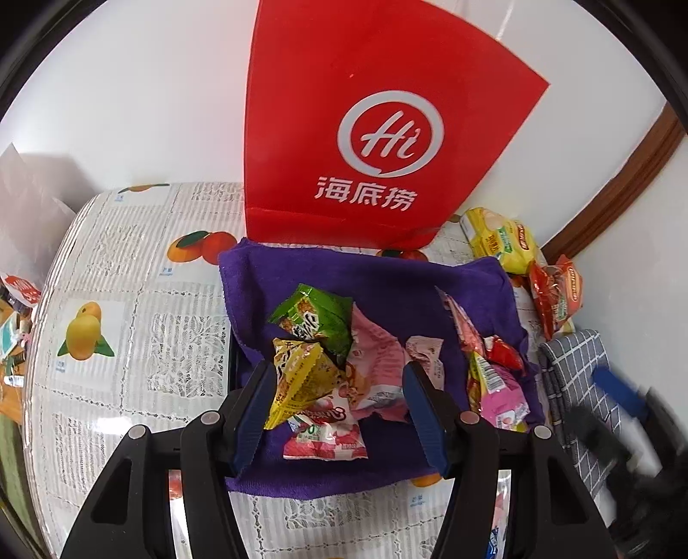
* **the yellow packet at 300,379 range from camera:** 16.1 centimeters
* **the green packet at 313,318 distance to camera:** 20.0 centimeters
* **distance from camera to the red paper bag at 379,142:** 17.9 centimeters
* **lens-to-purple towel at 387,280 distance:** 27.6 centimeters
